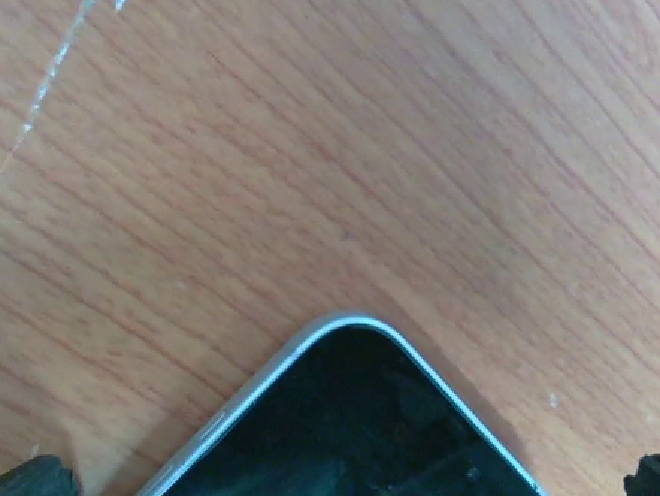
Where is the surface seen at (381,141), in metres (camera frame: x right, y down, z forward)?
(0.010, -0.020, 0.109)

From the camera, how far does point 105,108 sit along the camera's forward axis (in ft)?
0.310

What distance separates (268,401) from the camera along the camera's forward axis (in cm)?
10.2

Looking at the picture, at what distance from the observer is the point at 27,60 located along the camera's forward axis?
91mm

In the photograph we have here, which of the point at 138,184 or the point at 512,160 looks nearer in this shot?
the point at 138,184

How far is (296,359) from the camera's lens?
10.3cm

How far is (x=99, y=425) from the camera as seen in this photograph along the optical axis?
0.098 meters

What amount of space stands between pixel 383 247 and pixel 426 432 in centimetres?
3.7

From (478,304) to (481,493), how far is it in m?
0.039

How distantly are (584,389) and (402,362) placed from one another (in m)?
0.050

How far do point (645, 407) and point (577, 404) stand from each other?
2.1 cm

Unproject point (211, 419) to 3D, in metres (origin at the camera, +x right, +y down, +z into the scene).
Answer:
(-0.021, 0.030, 0.103)

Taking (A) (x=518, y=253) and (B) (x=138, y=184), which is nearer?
(B) (x=138, y=184)

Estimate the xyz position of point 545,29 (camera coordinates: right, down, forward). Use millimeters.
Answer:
(43, -44, 118)

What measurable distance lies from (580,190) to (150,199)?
0.087m

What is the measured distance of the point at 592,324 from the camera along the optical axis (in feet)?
0.419

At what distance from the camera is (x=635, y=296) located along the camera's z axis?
131 mm

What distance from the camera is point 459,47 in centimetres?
11.2

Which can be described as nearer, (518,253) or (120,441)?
(120,441)

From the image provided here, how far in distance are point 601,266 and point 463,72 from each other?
53 mm

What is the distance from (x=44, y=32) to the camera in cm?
9.1
